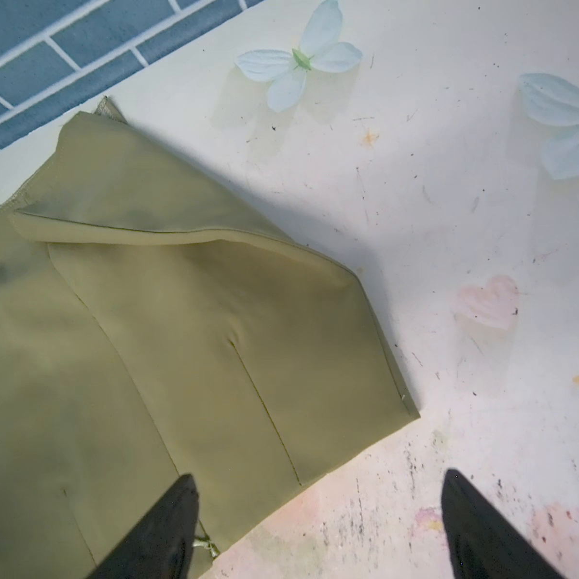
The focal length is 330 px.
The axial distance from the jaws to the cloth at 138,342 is 0.149m.
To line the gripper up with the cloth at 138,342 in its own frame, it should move 0.132m to the left and 0.050m down.
